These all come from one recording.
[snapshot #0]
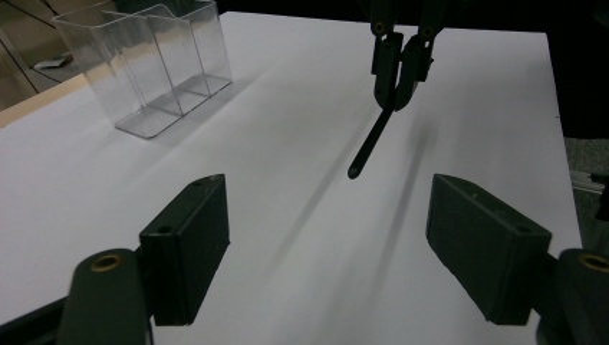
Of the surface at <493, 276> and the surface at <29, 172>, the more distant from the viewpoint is the surface at <29, 172>.
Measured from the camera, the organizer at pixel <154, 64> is 10.5 inches away.
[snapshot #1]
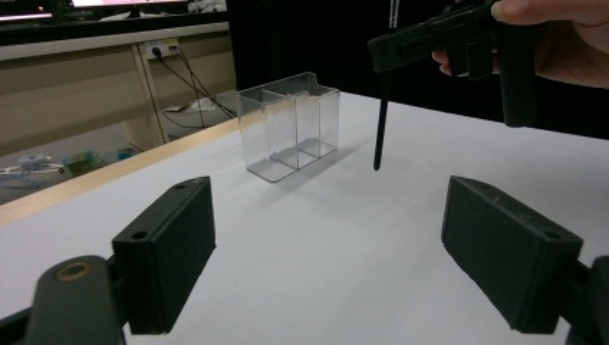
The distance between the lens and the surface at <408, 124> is 20.6 inches.
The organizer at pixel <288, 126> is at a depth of 14.1 inches.
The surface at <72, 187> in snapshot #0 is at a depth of 9.9 inches.
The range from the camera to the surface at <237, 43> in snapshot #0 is 17.9 inches.
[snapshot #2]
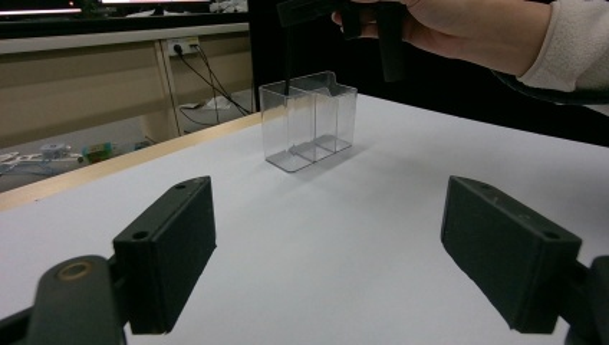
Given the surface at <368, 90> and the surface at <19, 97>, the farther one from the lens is the surface at <19, 97>.
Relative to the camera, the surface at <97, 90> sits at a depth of 55.2 inches.
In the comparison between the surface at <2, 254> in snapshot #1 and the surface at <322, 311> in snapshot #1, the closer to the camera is the surface at <322, 311> in snapshot #1.
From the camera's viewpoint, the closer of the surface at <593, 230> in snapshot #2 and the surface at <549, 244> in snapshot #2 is the surface at <549, 244> in snapshot #2.
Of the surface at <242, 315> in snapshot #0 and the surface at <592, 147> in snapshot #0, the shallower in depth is the surface at <242, 315> in snapshot #0.
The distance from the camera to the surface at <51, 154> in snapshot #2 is 75.0 inches.
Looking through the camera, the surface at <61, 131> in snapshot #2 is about 54.8 inches away.
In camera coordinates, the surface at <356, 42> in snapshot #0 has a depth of 17.1 inches.
